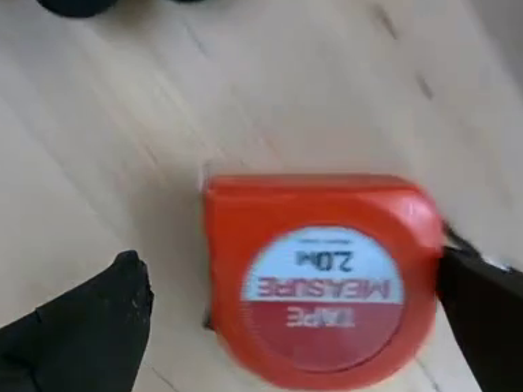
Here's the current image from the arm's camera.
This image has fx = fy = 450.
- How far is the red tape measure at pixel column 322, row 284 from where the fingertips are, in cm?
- 0.6 centimeters
